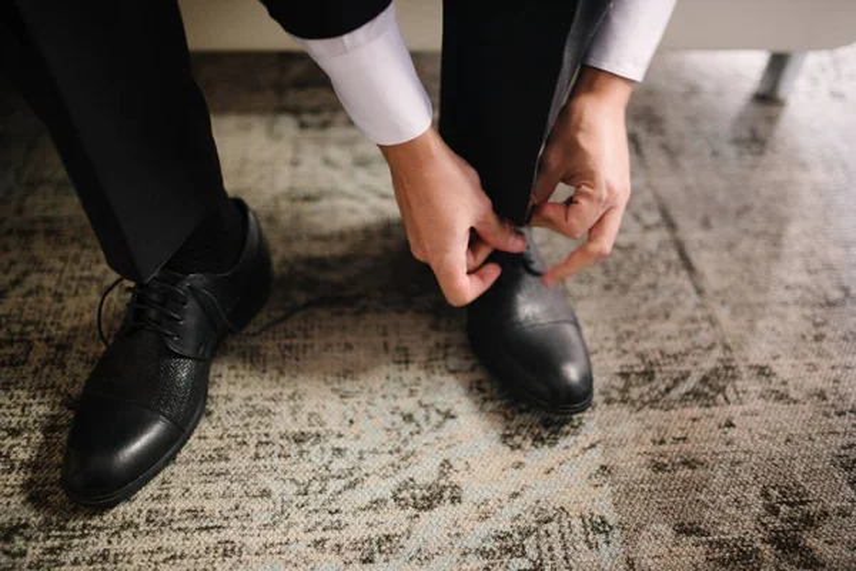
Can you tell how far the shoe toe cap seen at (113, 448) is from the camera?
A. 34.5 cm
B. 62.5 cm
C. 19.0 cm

B.

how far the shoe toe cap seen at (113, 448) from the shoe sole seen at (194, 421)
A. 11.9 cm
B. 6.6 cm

B.

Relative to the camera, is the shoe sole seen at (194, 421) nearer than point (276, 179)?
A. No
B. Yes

B.

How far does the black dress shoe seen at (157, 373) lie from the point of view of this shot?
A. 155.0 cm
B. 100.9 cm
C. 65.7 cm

C.

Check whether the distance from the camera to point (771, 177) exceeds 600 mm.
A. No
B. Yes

B.

